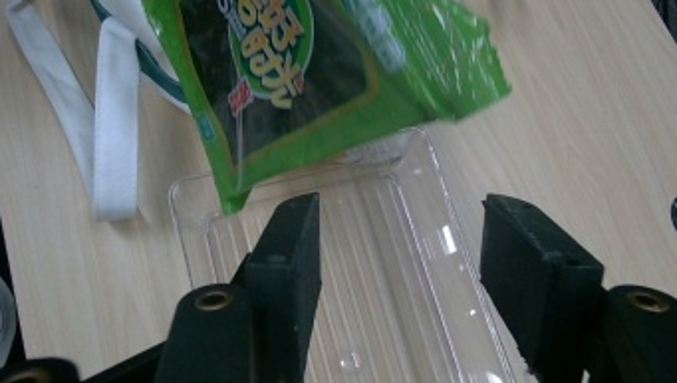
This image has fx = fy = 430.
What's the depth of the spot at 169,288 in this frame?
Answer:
Roughly 30.0 cm.
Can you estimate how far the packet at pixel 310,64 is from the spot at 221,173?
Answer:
approx 7.7 cm
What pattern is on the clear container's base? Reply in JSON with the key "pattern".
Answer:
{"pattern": "parallel ridges"}
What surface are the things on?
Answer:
They are on a light wood-grain tabletop.
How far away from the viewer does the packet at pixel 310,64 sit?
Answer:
Roughly 14.9 cm.
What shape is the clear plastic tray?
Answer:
Rectangular with rounded corners
